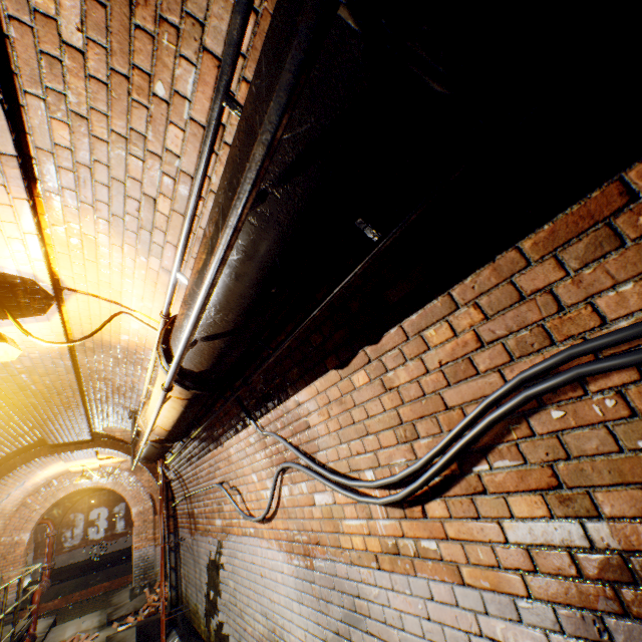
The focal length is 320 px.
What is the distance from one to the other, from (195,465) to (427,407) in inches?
214

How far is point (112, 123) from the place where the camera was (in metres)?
1.67

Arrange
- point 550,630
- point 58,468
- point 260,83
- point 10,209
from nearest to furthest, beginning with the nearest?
point 260,83
point 550,630
point 10,209
point 58,468

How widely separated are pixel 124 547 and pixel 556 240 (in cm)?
3110

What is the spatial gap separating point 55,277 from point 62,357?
155 cm

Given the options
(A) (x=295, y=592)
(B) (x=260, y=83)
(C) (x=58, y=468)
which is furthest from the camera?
(C) (x=58, y=468)

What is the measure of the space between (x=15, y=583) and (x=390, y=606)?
1491 cm

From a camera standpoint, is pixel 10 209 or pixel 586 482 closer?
pixel 586 482

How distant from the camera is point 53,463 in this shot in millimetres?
9695

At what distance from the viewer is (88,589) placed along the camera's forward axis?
19.6 meters

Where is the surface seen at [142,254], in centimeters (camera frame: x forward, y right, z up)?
(244, -135, 51)

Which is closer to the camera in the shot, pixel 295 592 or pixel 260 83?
pixel 260 83

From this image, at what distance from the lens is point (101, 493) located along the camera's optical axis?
2367 cm

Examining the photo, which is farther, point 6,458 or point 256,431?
point 6,458

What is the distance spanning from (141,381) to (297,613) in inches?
134

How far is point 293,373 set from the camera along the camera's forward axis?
2.46m

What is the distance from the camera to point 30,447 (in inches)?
288

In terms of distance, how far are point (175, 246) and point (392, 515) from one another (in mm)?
2242

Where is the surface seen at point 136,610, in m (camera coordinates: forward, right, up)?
(10.43, -5.98, -9.40)

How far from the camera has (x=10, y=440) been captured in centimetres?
630

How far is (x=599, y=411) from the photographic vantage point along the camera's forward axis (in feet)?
3.43

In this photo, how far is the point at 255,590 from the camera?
3646 millimetres

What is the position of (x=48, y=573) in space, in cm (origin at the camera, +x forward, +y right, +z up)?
(1123, -953, -883)
